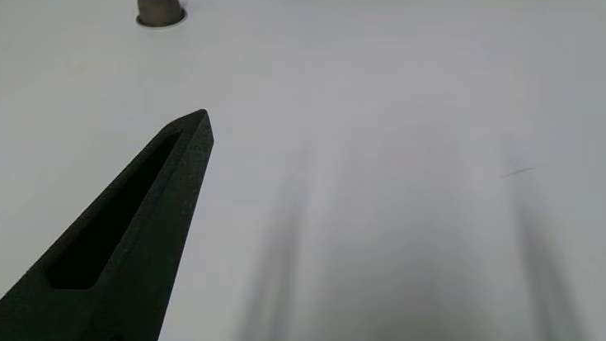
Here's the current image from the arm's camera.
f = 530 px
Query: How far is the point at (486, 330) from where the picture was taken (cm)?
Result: 19.8 cm.
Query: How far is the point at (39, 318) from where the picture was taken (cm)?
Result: 8.3 cm.
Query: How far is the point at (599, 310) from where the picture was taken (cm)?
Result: 19.9 cm.
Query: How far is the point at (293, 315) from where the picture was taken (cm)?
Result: 20.8 cm.
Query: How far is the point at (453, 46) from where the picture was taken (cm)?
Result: 34.2 cm.
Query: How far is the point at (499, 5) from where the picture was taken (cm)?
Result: 38.2 cm.
